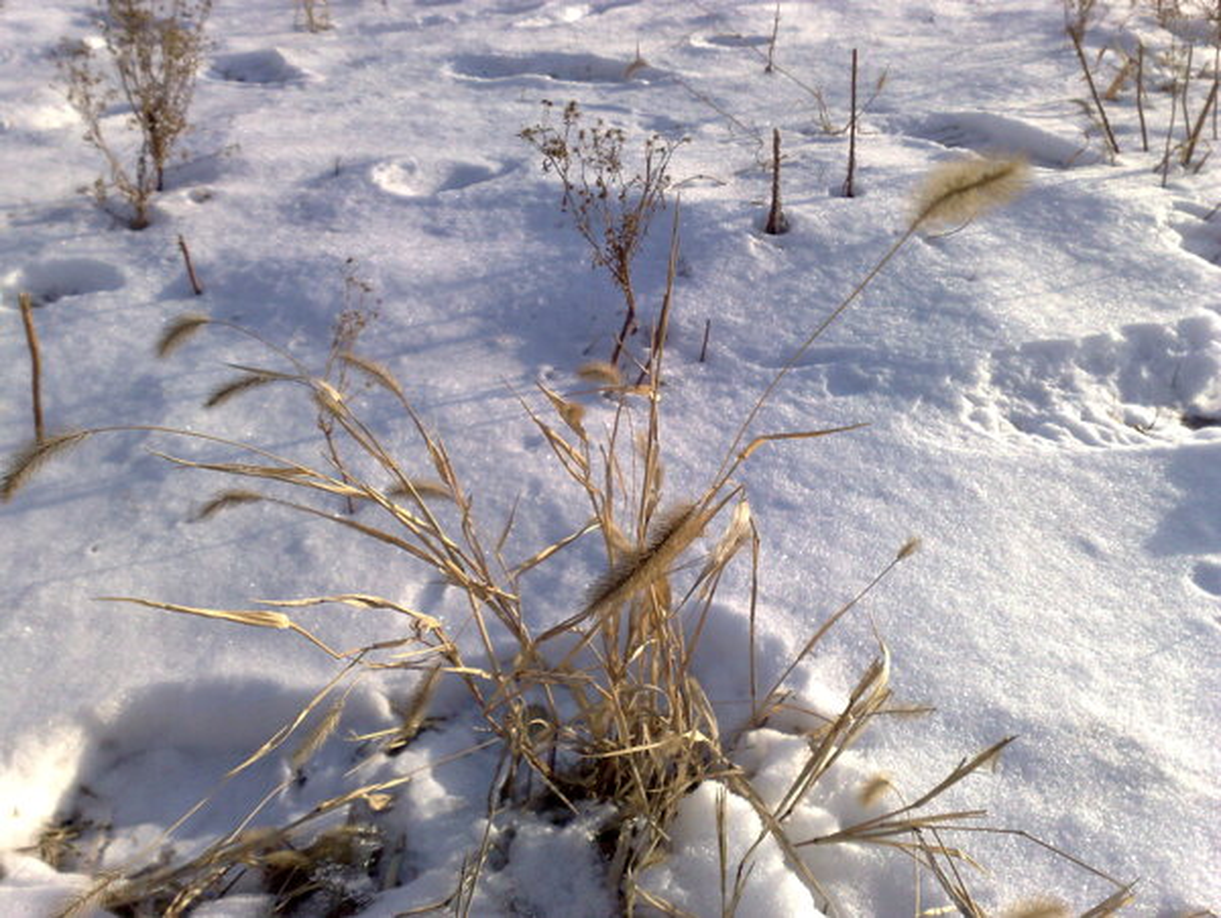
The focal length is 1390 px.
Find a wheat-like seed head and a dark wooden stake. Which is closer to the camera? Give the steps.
Wheat-like seed head: at (967, 190), depth ≈ 75.8 cm
Dark wooden stake: at (33, 363), depth ≈ 92.8 cm
Comparison: 75.8 < 92.8
Answer: wheat-like seed head
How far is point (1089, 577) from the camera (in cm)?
90.4
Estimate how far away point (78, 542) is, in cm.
92.1
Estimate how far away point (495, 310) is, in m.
1.153
